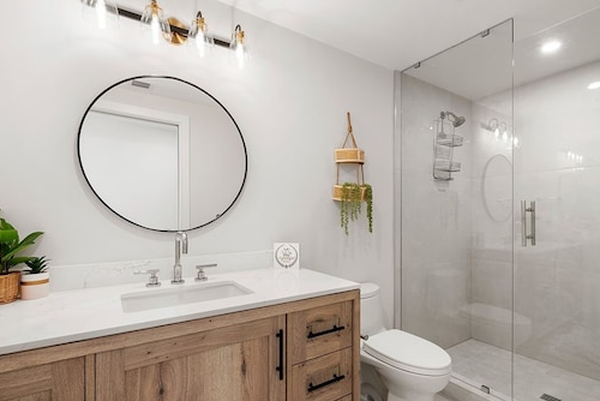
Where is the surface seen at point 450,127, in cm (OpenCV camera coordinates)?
(117, -55, 245)

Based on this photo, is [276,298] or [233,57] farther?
[233,57]

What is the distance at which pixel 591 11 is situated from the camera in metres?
1.84

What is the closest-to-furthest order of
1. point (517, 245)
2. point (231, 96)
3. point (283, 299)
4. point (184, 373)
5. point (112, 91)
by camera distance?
point (184, 373), point (283, 299), point (112, 91), point (231, 96), point (517, 245)

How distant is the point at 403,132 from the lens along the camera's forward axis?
8.33 feet

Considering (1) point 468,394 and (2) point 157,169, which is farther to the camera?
(1) point 468,394

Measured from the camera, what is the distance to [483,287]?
93.9 inches

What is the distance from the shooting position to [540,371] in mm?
2076

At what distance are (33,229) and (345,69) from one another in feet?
6.55

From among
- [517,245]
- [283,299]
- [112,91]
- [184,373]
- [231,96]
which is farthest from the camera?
[517,245]

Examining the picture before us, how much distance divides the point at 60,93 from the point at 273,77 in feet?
3.45

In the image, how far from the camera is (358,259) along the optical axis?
89.4 inches

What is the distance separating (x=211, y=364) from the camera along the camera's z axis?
41.7 inches

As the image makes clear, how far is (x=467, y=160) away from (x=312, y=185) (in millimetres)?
1246

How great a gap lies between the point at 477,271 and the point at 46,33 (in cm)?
292

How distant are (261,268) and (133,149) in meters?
0.89

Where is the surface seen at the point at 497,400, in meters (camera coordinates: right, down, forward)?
(1.22, 1.23, 1.85)

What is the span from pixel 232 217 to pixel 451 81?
1.92 metres

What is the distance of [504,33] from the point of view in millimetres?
2037

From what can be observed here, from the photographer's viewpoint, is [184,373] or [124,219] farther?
[124,219]

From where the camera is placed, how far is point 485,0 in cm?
177

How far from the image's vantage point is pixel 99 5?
4.67 ft

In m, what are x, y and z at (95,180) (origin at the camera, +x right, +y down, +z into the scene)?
(-0.91, -0.08, 1.47)
